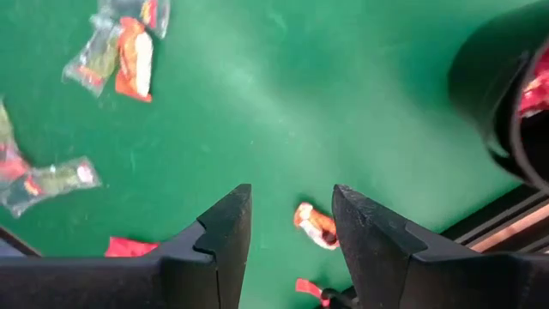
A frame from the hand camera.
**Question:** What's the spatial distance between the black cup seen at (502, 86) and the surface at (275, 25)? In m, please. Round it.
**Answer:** Approximately 0.18 meters.

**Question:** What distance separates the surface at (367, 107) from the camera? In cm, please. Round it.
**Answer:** Approximately 28 centimeters.

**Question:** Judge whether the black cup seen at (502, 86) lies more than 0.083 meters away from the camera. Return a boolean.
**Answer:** True

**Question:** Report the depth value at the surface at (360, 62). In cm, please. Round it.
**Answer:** Approximately 27 centimeters.

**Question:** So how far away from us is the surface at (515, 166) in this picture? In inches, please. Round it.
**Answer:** Approximately 7 inches.

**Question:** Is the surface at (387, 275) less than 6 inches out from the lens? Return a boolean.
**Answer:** True

